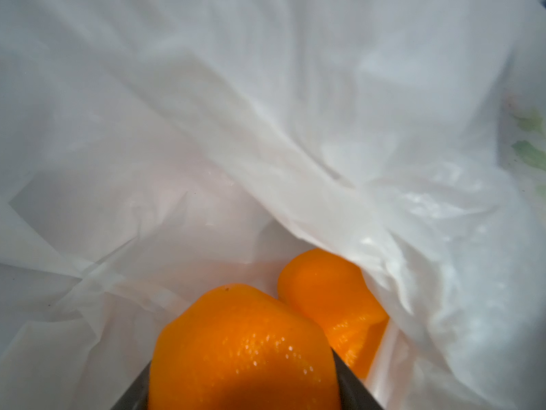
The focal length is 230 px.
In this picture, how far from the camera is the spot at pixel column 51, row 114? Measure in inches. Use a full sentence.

The scene depth at the spot at pixel column 51, row 114 is 6.5 inches.

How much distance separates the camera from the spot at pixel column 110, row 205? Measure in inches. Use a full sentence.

Measured from the camera, the spot at pixel column 110, row 205 is 6.2 inches away.

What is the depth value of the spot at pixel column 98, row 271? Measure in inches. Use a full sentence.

The z-distance from the camera to the spot at pixel column 98, row 271 is 5.6 inches.

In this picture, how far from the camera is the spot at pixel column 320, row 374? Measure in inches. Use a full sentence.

In this image, the depth of the spot at pixel column 320, row 374 is roughly 2.7 inches.

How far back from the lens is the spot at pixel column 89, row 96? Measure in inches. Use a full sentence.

The z-distance from the camera to the spot at pixel column 89, row 96 is 7.0 inches.

